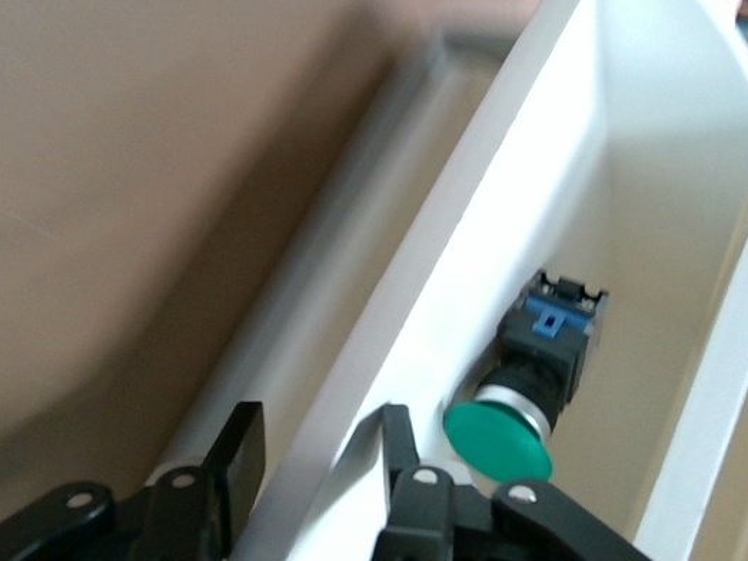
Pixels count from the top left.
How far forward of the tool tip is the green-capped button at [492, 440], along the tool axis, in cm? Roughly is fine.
Close to 2 cm.
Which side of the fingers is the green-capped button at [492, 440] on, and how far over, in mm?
Maybe 56 mm to the right.
